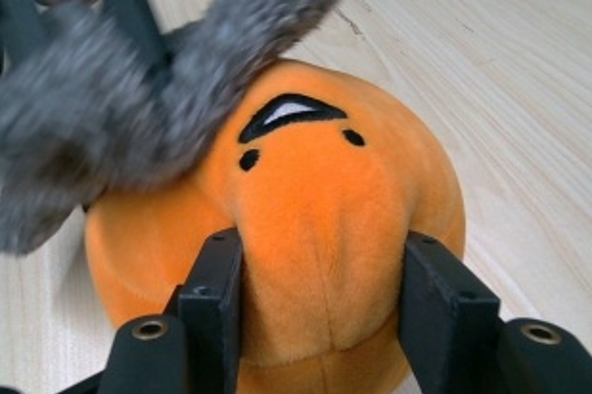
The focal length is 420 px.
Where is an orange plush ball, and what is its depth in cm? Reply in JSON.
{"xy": [324, 175], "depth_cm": 8.6}
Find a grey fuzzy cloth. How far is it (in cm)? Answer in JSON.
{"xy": [69, 131], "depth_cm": 10.2}
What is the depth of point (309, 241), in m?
0.082
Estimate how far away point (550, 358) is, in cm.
5.9
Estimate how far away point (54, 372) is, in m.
0.171
